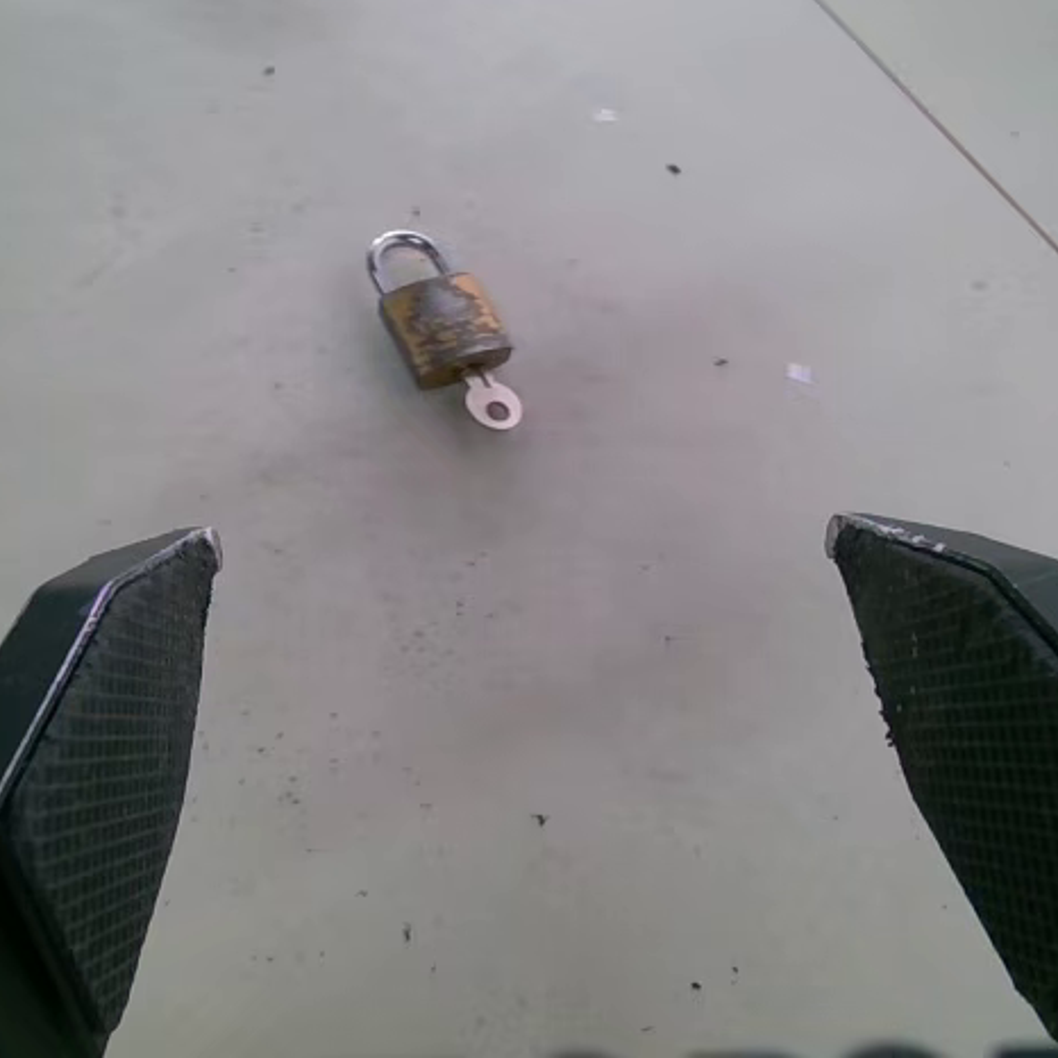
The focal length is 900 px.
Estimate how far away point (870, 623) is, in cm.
9.5
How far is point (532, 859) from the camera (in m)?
0.16
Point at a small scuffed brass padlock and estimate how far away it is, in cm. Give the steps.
Pixel: (443, 325)
Opposite edges: (402, 356), (491, 306)
Apparent size = √((491 − 402)² + (356 − 306)²) = 102 px
Physical size ≈ 2.4 cm
Distance = focal length × physical size ÷ apparent size = 900 × 2.4 ÷ 102 = 21.2 cm
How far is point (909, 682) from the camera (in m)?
0.09
